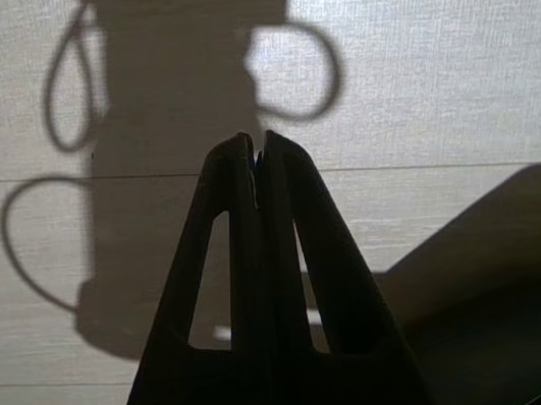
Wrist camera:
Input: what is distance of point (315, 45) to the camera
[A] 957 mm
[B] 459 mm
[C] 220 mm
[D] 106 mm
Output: [B]
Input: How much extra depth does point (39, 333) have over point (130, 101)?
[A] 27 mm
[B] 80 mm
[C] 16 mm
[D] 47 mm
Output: [B]
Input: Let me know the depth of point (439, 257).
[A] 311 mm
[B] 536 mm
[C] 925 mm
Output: [B]
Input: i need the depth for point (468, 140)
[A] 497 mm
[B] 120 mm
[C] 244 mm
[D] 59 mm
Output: [A]
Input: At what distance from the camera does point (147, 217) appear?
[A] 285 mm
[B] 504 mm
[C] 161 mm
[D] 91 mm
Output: [B]
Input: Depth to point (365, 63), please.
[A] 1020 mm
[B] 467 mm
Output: [B]
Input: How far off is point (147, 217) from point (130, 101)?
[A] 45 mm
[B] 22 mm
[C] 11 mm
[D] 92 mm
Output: [D]
